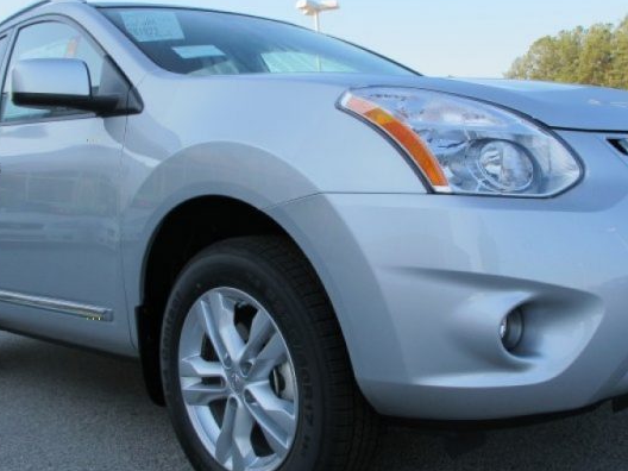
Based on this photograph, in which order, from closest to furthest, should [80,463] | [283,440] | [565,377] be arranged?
[565,377], [283,440], [80,463]

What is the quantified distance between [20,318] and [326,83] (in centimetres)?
174

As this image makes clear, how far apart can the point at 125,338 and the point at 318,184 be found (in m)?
1.01

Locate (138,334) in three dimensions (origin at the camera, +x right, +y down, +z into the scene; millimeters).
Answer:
(-552, 313, 2531)

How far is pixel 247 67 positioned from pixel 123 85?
436 millimetres

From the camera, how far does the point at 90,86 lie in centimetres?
268

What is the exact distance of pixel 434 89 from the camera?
1.97 metres

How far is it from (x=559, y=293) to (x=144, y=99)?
1.42 m

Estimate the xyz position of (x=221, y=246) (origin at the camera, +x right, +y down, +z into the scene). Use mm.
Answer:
(-254, 31, 2224)

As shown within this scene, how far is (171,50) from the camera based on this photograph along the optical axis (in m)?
2.73

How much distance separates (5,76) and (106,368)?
1.54m

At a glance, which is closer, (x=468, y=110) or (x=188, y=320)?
(x=468, y=110)

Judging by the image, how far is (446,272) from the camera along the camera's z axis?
176cm

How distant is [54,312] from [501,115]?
179 cm

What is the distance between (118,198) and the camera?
8.22 feet

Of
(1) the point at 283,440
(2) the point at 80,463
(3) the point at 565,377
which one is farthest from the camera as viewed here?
(2) the point at 80,463

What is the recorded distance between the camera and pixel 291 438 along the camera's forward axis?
6.70 ft

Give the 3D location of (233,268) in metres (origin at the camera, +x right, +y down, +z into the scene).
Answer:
(-0.21, 0.09, 2.14)

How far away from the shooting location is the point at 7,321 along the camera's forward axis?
327 centimetres

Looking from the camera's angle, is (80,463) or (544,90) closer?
(544,90)

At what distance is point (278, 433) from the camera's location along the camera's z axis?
209cm

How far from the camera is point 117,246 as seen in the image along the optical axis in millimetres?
2526
